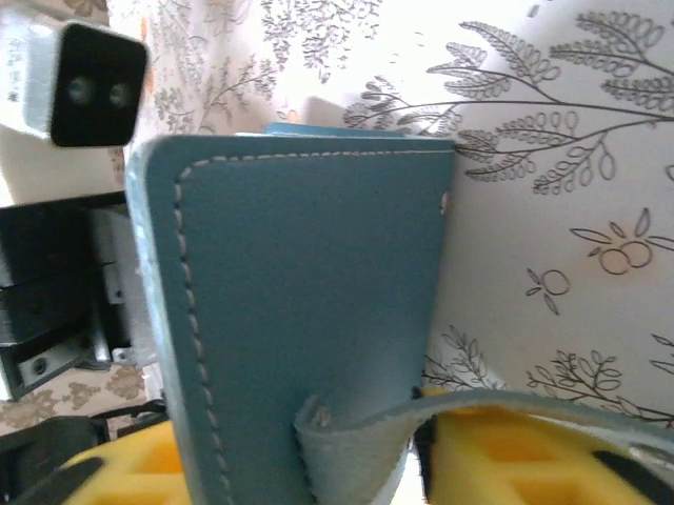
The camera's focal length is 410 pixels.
Of the two, the spot at (282, 437) and the spot at (156, 117), the farther is the spot at (156, 117).
Of the two, the stitched outer cover at (305, 284) and the spot at (74, 314), the farther is the spot at (74, 314).
Of the two, the spot at (253, 56) and the spot at (467, 132), the farther is the spot at (253, 56).
Of the two, the spot at (568, 81) and the spot at (121, 29), the farther is the spot at (121, 29).
The direct distance between the stitched outer cover at (305, 284) and the spot at (253, 56) works out to 15.9 centimetres.
